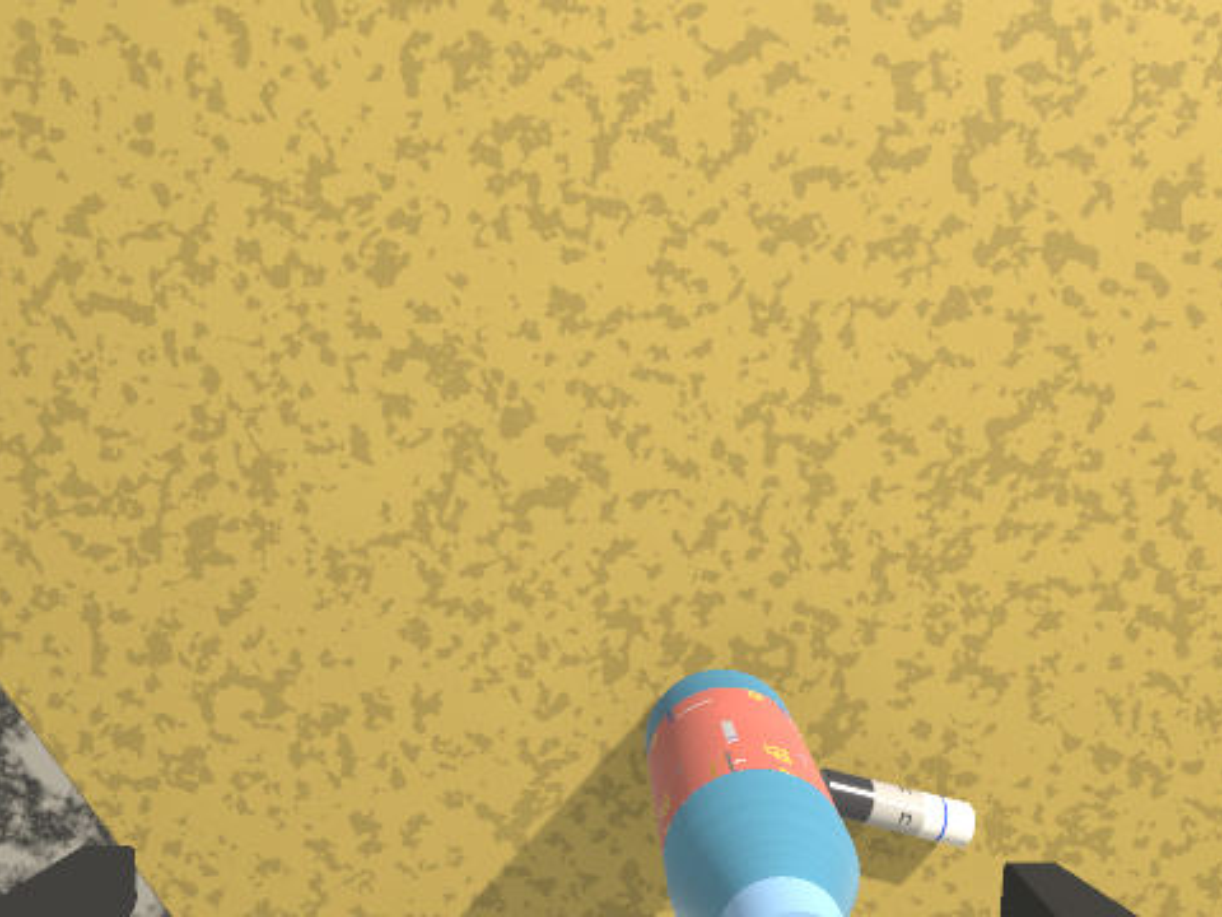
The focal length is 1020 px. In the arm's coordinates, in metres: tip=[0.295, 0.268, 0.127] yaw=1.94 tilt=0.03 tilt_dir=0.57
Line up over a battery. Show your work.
Battery: pixel (899, 808)
Going straight down, the gripper lands at: (569, 468)
Offset right in the picture ≈ 0.109 m
Offset up in the picture ≈ -0.107 m
Picture right, in the arm's axes = (cos(yaw), sin(yaw)) = (cos(1.94), sin(1.94)) = (-0.361, 0.933)
Picture up, in the arm's axes = (-sin(yaw), cos(yaw)) = (-0.933, -0.361)
Move = offset right · picture right + offset up · picture up = 0.109 · (-0.361, 0.933) + (-0.107) · (-0.933, -0.361) = (0.060, 0.140) m
New position = tip + move = (0.295, 0.268) + (0.060, 0.140) = (0.355, 0.408) m
Distance to move = √(0.060² + 0.140²) = 0.152 m
Lined up already (within 0.02 m)? 0.152 ≥ 0.02, so no
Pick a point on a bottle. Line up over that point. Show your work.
Bottle: pixel (744, 806)
Going straight down, the gripper lands at: (569, 468)
Offset right in the picture ≈ 0.045 m
Offset up in the picture ≈ -0.069 m
Picture right, in the arm's axes = (cos(yaw), sin(yaw)) = (cos(1.94), sin(1.94)) = (-0.361, 0.933)
Picture up, in the arm's axes = (-sin(yaw), cos(yaw)) = (-0.933, -0.361)
Move = offset right · picture right + offset up · picture up = 0.045 · (-0.361, 0.933) + (-0.069) · (-0.933, -0.361) = (0.048, 0.067) m
New position = tip + move = (0.295, 0.268) + (0.048, 0.067) = (0.343, 0.335) m
Distance to move = √(0.048² + 0.067²) = 0.082 m
Lined up already (within 0.02 m)? 0.082 ≥ 0.02, so no
